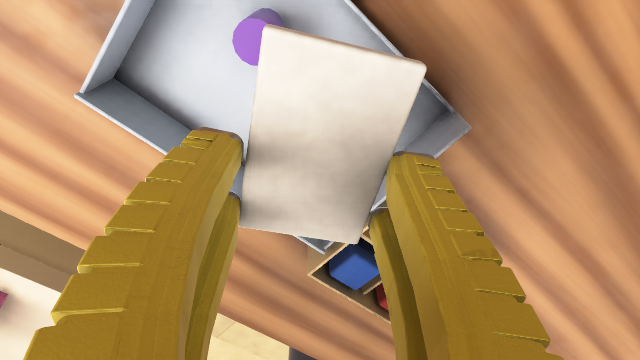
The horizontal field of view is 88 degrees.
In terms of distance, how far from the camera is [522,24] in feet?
0.79

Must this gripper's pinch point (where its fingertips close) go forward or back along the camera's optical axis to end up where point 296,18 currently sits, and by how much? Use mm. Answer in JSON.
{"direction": "forward", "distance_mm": 87}

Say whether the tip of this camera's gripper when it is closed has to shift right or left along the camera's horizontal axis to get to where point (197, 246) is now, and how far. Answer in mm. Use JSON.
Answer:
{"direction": "left", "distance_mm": 28}

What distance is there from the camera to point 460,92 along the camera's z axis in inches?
10.58

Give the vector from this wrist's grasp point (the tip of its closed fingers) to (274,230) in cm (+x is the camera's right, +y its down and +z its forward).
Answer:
(-1.8, 1.9, 1.1)

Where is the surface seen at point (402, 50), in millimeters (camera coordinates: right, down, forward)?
(62, -98, 251)

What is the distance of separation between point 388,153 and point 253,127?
0.183ft

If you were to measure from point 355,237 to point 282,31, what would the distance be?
3.85 inches

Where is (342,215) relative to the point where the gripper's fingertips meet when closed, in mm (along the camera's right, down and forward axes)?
(14, 12, 8)

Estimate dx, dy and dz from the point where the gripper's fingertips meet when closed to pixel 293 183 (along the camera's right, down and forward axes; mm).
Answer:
(-8, -3, -3)

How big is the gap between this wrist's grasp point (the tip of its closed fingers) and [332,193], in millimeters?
10

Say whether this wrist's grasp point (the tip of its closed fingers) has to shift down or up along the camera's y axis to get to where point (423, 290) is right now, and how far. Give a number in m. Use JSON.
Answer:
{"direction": "down", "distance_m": 0.024}

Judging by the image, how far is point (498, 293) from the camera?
3.15 inches

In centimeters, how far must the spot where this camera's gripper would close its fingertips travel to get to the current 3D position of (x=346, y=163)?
2.0

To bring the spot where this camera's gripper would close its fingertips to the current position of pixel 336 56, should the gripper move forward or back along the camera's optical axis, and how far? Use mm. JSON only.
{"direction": "back", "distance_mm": 31}

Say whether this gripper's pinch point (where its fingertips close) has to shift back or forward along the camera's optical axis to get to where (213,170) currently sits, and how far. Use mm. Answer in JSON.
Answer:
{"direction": "back", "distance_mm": 36}

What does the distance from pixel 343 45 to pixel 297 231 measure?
0.09 m

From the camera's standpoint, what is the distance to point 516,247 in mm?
363

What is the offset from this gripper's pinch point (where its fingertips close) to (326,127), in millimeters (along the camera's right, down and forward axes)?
(7, -25, -16)

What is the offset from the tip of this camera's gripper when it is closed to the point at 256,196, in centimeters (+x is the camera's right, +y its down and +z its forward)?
(-2.4, 0.3, 0.0)
